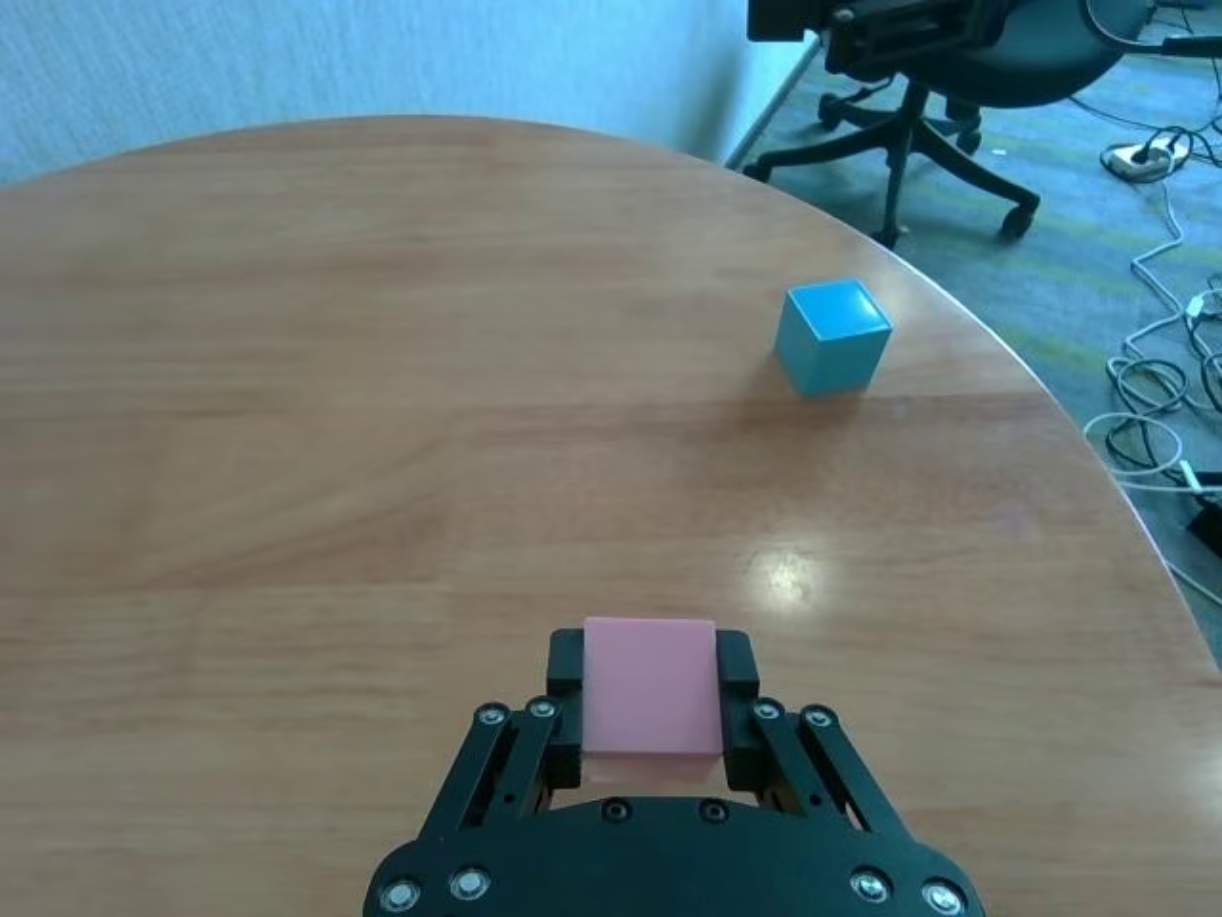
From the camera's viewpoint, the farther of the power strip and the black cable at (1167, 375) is the power strip.
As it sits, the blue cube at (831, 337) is 1.2 in tall.
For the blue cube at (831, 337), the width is 1.8 in.
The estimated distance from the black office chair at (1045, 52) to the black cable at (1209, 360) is 26.9 in.
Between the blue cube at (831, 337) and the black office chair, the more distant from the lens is the black office chair.
